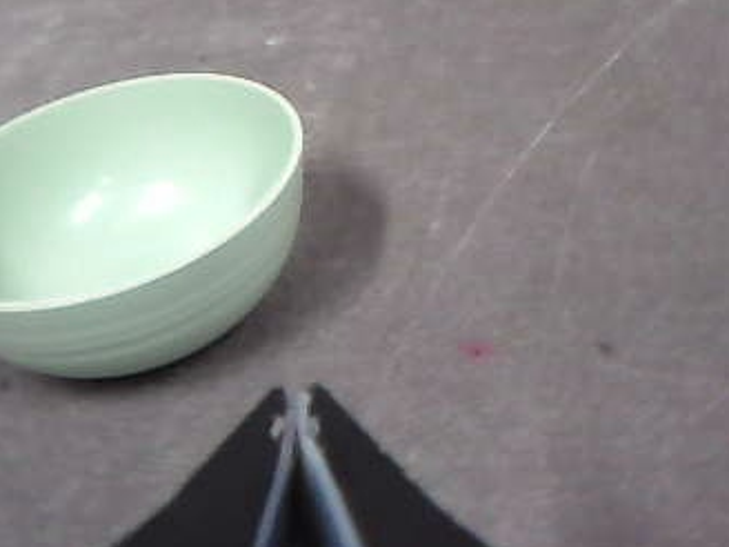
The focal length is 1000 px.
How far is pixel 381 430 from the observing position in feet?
0.98

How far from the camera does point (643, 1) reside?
0.48 meters

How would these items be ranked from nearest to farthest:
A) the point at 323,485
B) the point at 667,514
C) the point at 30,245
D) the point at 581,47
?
the point at 323,485
the point at 667,514
the point at 30,245
the point at 581,47

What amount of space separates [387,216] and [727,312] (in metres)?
0.13

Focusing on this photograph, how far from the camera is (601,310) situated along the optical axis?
32.3 cm

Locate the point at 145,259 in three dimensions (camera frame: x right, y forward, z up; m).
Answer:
(-0.085, 0.384, 0.006)

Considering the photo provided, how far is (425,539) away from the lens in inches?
3.65

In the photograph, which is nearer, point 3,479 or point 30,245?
point 3,479

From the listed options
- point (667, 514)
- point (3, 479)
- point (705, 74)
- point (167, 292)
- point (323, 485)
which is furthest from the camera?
point (705, 74)

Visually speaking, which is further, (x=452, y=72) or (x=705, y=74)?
(x=452, y=72)

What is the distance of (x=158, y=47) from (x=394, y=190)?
0.698 feet

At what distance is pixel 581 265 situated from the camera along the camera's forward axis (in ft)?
1.12

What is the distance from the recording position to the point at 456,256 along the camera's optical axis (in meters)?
0.36

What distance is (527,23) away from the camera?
48.9 cm

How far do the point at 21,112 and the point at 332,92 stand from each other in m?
0.17

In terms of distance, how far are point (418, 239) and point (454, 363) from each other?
2.65 inches

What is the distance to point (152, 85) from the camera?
369 mm

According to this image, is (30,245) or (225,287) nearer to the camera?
(225,287)

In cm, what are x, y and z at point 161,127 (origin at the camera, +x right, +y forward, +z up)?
(-7.8, 37.7, 5.6)

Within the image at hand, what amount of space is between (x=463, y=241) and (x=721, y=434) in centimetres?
11.6

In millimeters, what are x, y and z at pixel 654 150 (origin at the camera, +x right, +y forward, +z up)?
(110, 388, 47)

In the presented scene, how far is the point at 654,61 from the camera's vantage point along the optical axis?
44.0cm

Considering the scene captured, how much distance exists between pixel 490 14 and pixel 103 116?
0.721 feet
